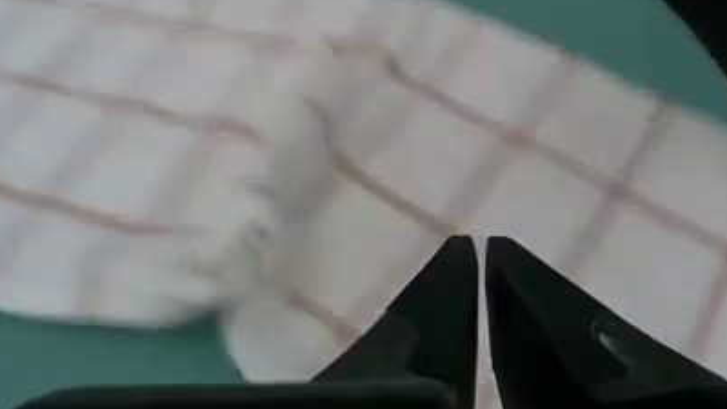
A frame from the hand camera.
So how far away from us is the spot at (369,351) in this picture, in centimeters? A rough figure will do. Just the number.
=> 7
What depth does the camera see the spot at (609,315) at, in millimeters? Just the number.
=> 72
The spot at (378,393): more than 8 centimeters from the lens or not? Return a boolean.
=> false
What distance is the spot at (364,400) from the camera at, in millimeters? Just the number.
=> 36
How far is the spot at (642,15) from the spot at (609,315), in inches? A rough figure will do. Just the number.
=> 12
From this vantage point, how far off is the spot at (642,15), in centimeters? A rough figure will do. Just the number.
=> 32
